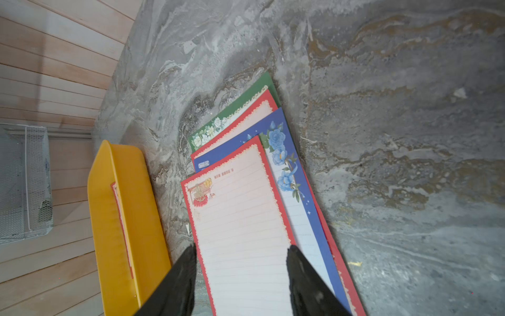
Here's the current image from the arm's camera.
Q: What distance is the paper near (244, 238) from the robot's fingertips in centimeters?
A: Roughly 14.6 centimetres.
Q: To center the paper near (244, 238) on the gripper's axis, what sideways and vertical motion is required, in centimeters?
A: 0.1 centimetres to the right and 10.6 centimetres down.
